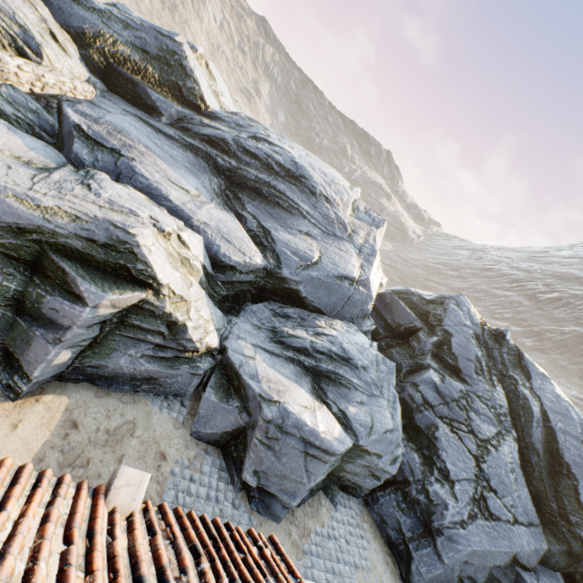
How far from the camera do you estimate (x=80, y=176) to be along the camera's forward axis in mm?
7680

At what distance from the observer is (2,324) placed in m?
5.48

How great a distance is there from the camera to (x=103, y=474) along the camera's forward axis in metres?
5.81

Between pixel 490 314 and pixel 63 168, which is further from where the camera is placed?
pixel 490 314

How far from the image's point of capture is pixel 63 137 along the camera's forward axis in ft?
31.7

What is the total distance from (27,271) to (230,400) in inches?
204

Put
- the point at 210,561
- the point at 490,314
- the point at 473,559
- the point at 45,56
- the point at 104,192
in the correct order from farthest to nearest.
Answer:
the point at 490,314, the point at 45,56, the point at 473,559, the point at 104,192, the point at 210,561

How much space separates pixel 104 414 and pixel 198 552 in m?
4.92

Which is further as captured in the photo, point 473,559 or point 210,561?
point 473,559

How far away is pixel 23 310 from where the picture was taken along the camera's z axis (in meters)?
5.57

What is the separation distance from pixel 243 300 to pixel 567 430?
14.8m

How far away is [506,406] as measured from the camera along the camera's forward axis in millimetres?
12523

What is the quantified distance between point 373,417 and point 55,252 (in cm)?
919

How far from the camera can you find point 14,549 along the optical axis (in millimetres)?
1956

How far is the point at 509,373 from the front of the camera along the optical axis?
14.1 metres

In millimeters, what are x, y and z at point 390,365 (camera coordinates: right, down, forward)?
(3891, 2923, 11477)

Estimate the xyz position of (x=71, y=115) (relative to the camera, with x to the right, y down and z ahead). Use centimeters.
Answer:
(-700, -561, 927)

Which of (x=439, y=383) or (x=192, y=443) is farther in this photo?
(x=439, y=383)

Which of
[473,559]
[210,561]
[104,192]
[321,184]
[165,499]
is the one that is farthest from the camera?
[321,184]

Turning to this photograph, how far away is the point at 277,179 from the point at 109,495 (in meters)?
13.7

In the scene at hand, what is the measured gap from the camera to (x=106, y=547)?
8.19 feet

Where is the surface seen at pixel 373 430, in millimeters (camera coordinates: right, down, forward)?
(2468, 4159, 8727)

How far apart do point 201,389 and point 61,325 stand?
173 inches
